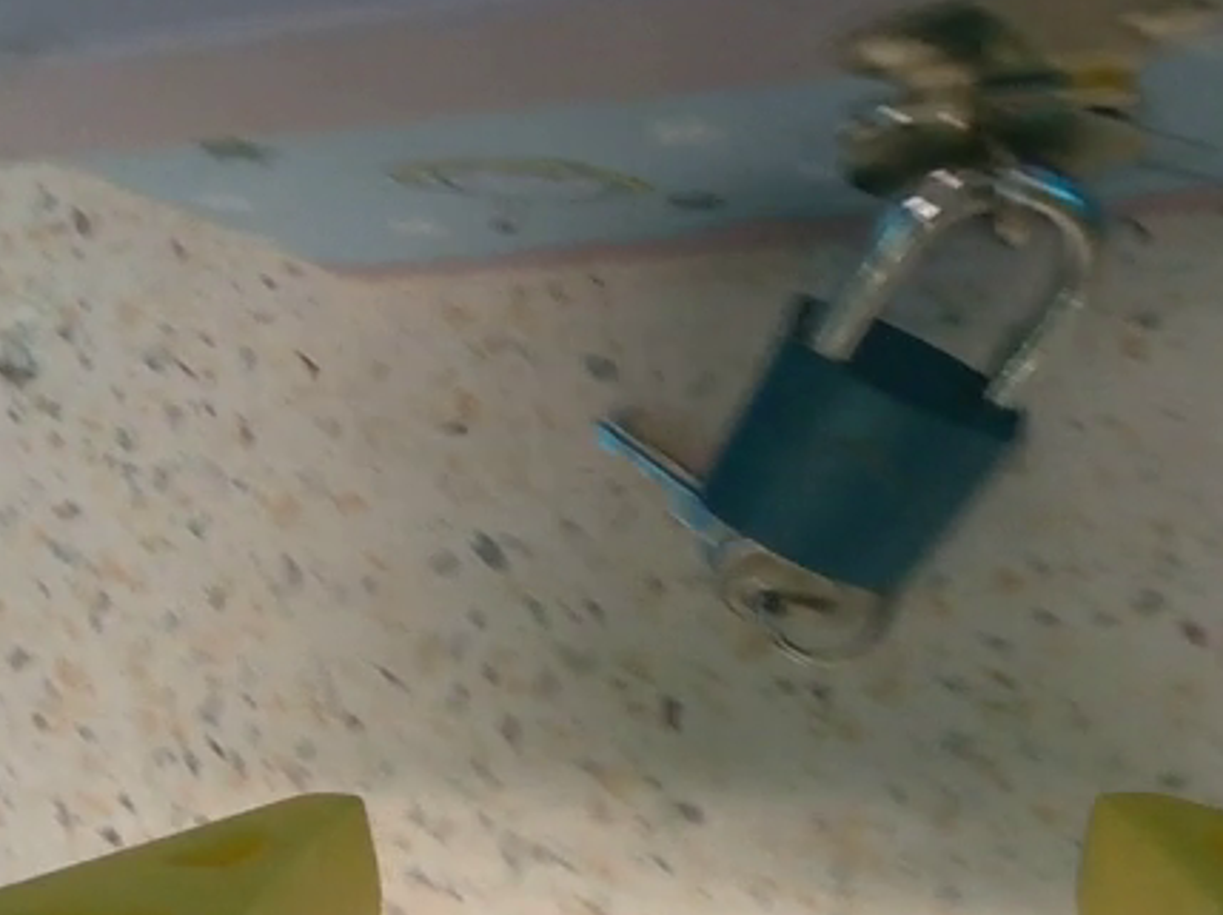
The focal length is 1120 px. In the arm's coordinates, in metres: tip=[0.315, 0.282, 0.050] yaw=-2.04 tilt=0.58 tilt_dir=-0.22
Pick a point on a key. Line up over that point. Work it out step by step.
Key: pixel (645, 457)
Going straight down, the gripper lands at: (778, 769)
Gap right in the image ≈ -0.014 m
Gap up in the image ≈ 0.037 m
Image right, in the arm's axes = (cos(yaw), sin(yaw)) = (cos(-2.04), sin(-2.04)) = (-0.452, -0.892)
Image up, in the arm's axes = (-sin(yaw), cos(yaw)) = (0.892, -0.452)
Move = gap right × image right + gap up × image up = -0.014 × (-0.452, -0.892) + 0.037 × (0.892, -0.452) = (0.039, -0.004) m
Target = tip + move = (0.315, 0.282) + (0.039, -0.004) = (0.354, 0.278) m
Length of the move = √(0.039² + (-0.004)²) = 0.039 m
Lined up before the move (within 0.02 m)? 0.039 ≥ 0.02, so no
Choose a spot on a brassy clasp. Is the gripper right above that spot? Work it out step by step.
Brassy clasp: pixel (990, 64)
Going straight down, the gripper lands at: (778, 769)
Gap right in the image ≈ 0.022 m
Gap up in the image ≈ 0.056 m
Image right, in the arm's axes = (cos(yaw), sin(yaw)) = (cos(-2.04), sin(-2.04)) = (-0.452, -0.892)
Image up, in the arm's axes = (-sin(yaw), cos(yaw)) = (0.892, -0.452)
Move = gap right × image right + gap up × image up = 0.022 × (-0.452, -0.892) + 0.056 × (0.892, -0.452) = (0.040, -0.045) m
Target = tip + move = (0.315, 0.282) + (0.040, -0.045) = (0.355, 0.237) m
Length of the move = √(0.040² + (-0.045)²) = 0.060 m
Lined up (within 0.02 m)? 0.060 ≥ 0.02, so no
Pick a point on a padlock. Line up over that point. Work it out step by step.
Padlock: pixel (865, 471)
Going straight down, the gripper lands at: (778, 769)
Gap right in the image ≈ 0.013 m
Gap up in the image ≈ 0.032 m
Image right, in the arm's axes = (cos(yaw), sin(yaw)) = (cos(-2.04), sin(-2.04)) = (-0.452, -0.892)
Image up, in the arm's axes = (-sin(yaw), cos(yaw)) = (0.892, -0.452)
Move = gap right × image right + gap up × image up = 0.013 × (-0.452, -0.892) + 0.032 × (0.892, -0.452) = (0.023, -0.026) m
Target = tip + move = (0.315, 0.282) + (0.023, -0.026) = (0.338, 0.256) m
Length of the move = √(0.023² + (-0.026)²) = 0.035 m
Lined up before the move (within 0.02 m)? 0.035 ≥ 0.02, so no
